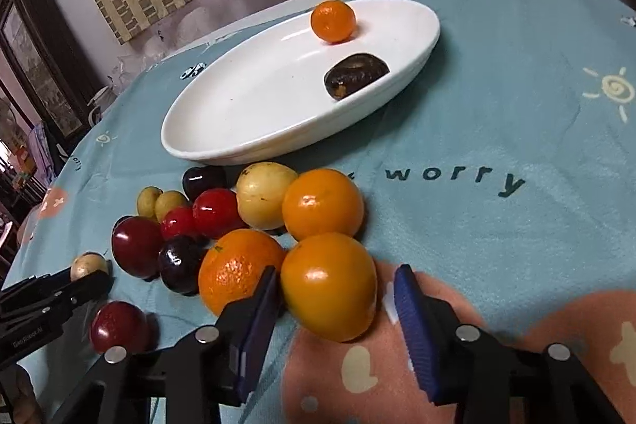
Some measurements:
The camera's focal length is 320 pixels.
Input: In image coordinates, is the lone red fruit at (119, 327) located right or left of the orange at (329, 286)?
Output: Left
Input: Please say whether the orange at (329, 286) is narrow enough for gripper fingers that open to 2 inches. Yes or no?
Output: Yes
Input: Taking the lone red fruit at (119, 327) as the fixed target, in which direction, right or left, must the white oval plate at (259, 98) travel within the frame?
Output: Left
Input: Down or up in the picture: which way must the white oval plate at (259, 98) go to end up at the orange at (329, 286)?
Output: Down
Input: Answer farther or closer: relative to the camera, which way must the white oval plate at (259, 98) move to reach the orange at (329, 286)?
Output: Closer
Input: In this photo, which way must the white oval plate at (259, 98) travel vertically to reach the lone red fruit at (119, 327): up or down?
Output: Down
